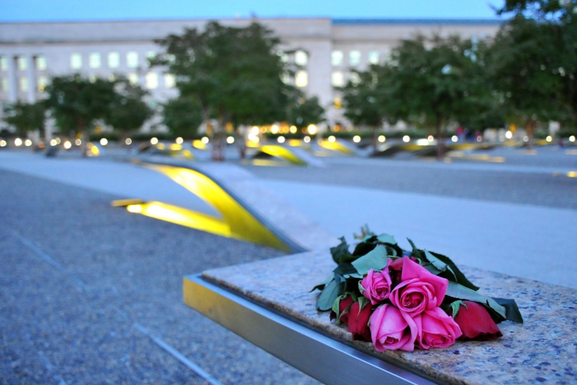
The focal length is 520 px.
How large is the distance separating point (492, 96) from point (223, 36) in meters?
12.4

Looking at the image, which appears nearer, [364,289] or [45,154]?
[364,289]

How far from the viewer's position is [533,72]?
1322 cm

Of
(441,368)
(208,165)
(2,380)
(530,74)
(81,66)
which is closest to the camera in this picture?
(441,368)

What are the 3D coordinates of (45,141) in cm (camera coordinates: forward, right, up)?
(6769, -3146, 665)

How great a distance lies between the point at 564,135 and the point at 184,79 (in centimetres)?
3937

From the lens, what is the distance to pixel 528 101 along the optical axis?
13781 mm

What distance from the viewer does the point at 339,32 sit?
247ft

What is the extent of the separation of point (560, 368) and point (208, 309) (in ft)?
5.19

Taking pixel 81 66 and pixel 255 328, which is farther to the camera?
pixel 81 66

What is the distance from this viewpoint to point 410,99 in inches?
966

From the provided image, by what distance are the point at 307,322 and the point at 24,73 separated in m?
85.3

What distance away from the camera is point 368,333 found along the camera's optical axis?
5.72ft

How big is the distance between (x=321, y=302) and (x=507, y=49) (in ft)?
42.0

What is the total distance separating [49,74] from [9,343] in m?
36.0

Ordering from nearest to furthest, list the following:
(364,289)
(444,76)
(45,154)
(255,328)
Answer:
(364,289) < (255,328) < (444,76) < (45,154)

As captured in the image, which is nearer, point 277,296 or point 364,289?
point 364,289

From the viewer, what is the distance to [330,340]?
1845 millimetres

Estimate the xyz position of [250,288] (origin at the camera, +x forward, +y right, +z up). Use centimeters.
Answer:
(242, -18, -44)

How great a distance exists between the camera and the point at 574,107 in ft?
45.8

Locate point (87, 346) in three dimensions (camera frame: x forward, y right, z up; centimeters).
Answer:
(379, -146, -112)

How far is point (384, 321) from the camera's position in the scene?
169 cm

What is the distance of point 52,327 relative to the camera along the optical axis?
13.6 ft
